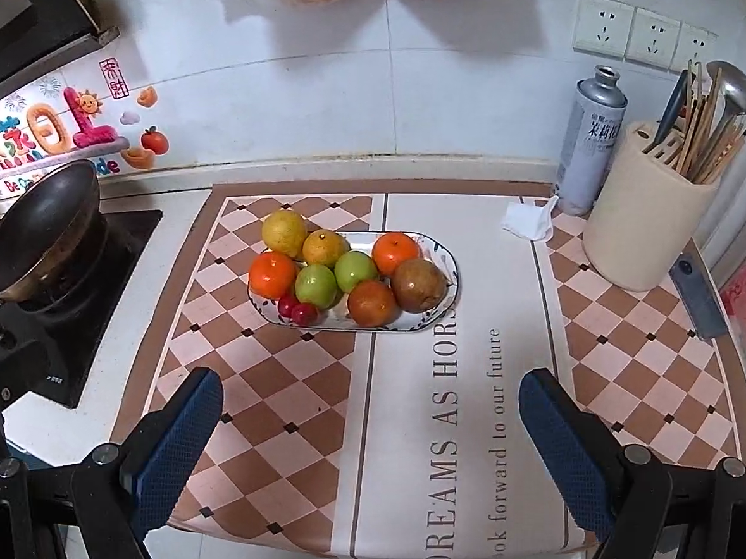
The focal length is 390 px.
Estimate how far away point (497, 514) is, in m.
0.321
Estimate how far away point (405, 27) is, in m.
0.450
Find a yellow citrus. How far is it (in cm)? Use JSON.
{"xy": [283, 229], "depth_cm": 49.4}
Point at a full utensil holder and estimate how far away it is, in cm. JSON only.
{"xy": [643, 238], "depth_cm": 40.3}
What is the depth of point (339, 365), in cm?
44.9
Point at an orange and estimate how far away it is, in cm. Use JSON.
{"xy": [272, 274], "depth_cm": 47.3}
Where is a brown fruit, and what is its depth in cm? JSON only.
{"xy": [417, 285], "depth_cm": 43.7}
